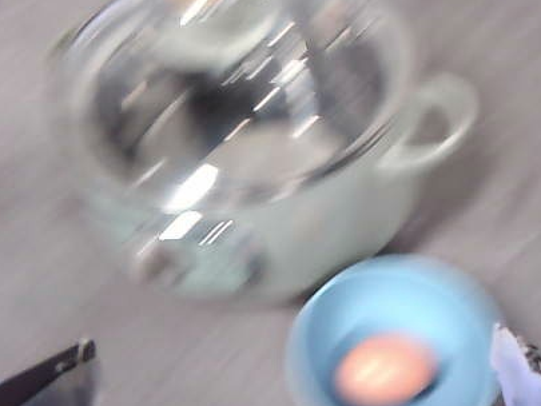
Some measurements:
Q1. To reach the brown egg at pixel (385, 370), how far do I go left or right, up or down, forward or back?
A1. right 2.0 inches, down 5.3 inches, forward 7.8 inches

